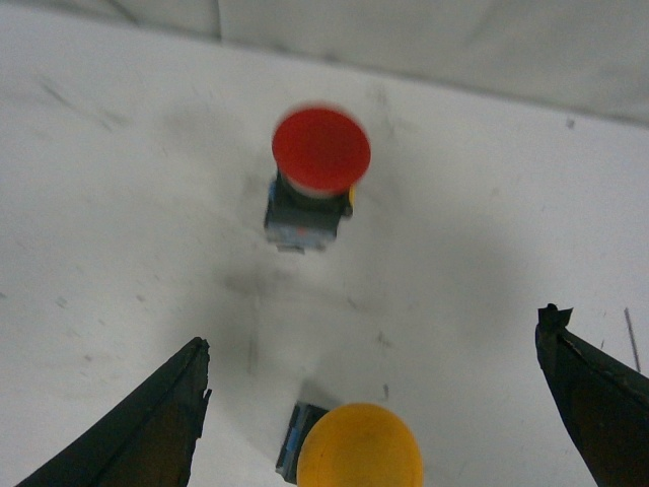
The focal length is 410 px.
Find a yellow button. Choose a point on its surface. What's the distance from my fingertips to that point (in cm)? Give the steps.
Where the fingertips would meet: pixel (356, 339), depth: about 10.0 cm
Yellow button: pixel (355, 446), depth: about 11.7 cm
Ahead = object depth - fingertip depth = 11.7 - 10.0 = 1.7 cm
Right of the fingertips: about 0.1 cm
Down from the fingertips: about 3.5 cm
Straight-line distance = sqrt(ahead^2 + right^2 + down^2) = sqrt(1.7^2 + 0.1^2 + 3.5^2) = 3.9 cm
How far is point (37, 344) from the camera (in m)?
0.178
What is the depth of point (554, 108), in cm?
28.6
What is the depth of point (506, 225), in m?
0.246
